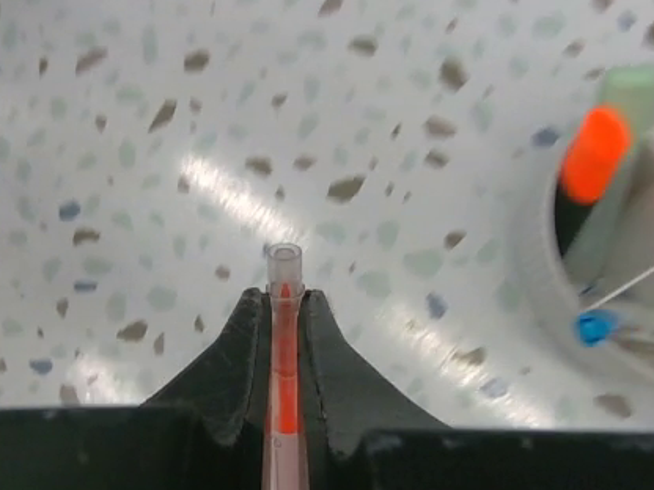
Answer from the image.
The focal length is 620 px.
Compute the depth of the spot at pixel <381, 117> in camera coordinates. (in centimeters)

Somewhere near 40.3 cm.

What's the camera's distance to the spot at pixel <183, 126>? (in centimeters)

I'd say 41.5 cm.

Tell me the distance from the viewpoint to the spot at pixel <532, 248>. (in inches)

Roughly 12.6 in.

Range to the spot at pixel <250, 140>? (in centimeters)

About 40.8 cm from the camera.

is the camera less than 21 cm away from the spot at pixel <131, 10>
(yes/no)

No.

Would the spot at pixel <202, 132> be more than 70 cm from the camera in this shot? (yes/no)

No.

